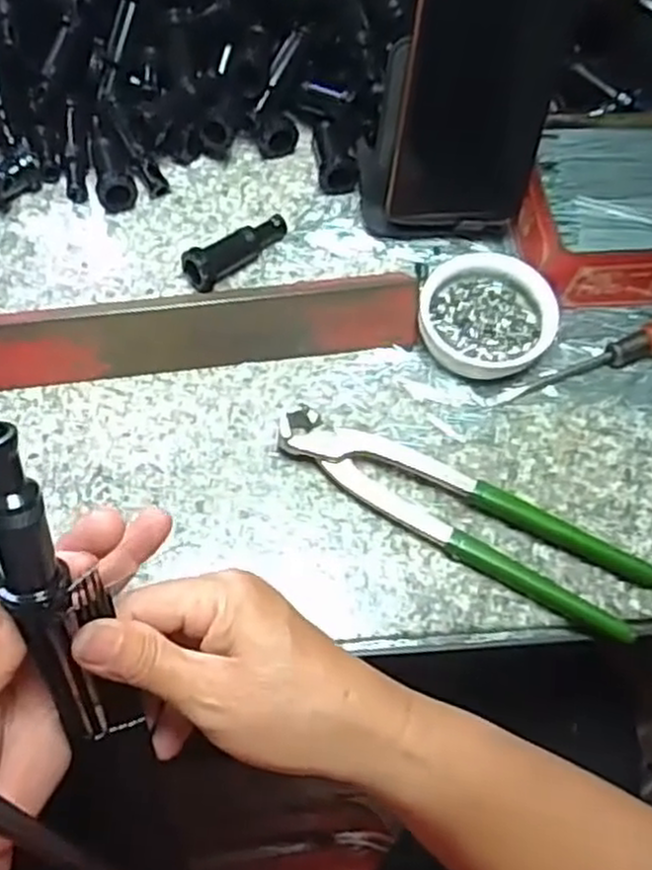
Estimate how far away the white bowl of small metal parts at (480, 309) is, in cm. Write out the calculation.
Endpoints: (417, 316), (560, 316)
Real size ≈ 8.0 cm
Size in the image = 560 − 417 = 143 px
Focal length ≈ 770 px
Depth = focal length × real size ÷ size in the image = 770 × 8.0 ÷ 143 = 43.1 cm
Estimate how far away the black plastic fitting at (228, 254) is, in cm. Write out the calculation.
Endpoints: (186, 279), (283, 218)
Real size ≈ 6.7 cm
Size in the image = √((283 − 186)² + (279 − 218)²) = 115 px
Depth = focal length × real size ÷ size in the image = 770 × 6.7 ÷ 115 = 44.9 cm
